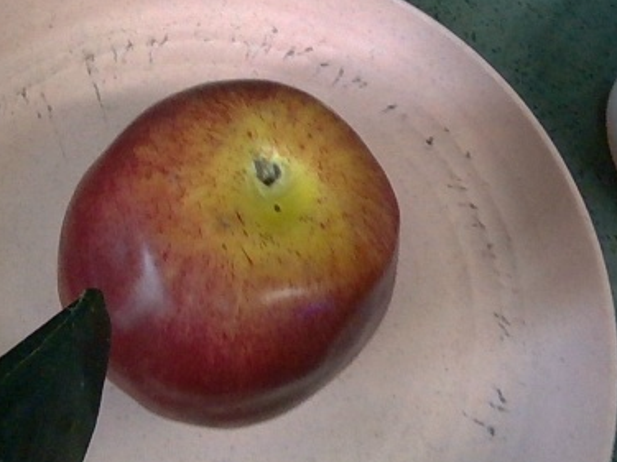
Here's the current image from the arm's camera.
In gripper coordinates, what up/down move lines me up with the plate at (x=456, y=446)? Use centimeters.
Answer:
It's 8.6 centimeters down.
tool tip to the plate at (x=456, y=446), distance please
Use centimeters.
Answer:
Distance is 10.1 centimeters.
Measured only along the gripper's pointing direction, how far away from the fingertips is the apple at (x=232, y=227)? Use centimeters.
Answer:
Roughly 2.7 centimeters.
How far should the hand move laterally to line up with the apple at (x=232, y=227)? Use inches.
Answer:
I'd say 0.9 inches left.
